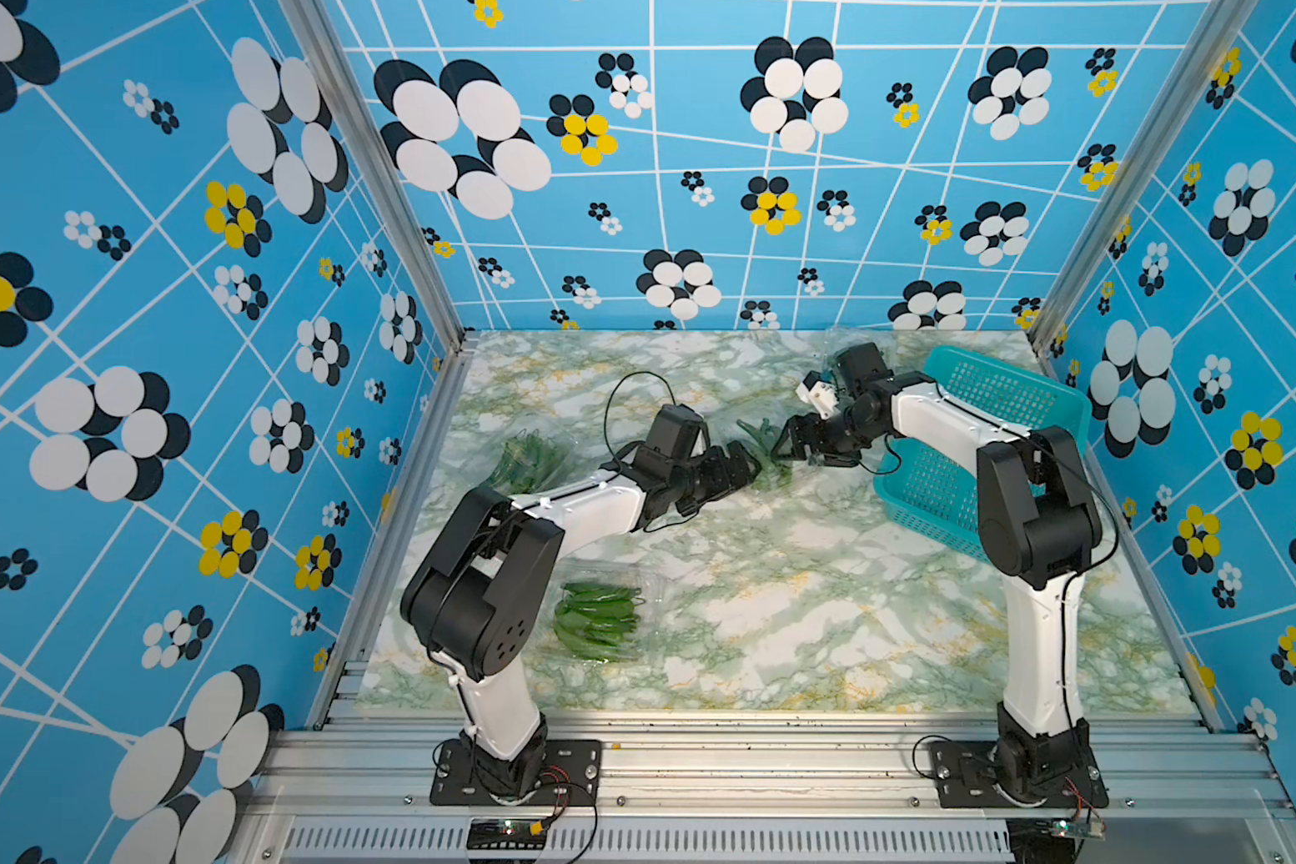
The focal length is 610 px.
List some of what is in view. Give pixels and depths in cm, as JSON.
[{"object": "circuit board", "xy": [1032, 838], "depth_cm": 71.3}, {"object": "green circuit board", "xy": [481, 831], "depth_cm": 73.2}]
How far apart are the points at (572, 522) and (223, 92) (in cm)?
65.8
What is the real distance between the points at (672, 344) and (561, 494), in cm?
65.8
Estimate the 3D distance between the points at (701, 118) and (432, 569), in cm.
74.0
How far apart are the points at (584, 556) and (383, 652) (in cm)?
29.6
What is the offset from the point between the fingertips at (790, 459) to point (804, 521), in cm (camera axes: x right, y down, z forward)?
2.0, 9.7, -2.0
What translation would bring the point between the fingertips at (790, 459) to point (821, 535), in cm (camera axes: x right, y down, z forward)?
4.5, 11.7, -3.2
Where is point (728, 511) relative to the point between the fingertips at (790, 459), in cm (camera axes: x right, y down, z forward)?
-10.0, 8.4, -0.5
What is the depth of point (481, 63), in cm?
87.6
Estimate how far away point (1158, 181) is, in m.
0.944
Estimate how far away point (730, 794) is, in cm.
74.0
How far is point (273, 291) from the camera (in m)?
0.773
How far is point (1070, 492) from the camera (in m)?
0.575
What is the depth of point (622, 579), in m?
0.916
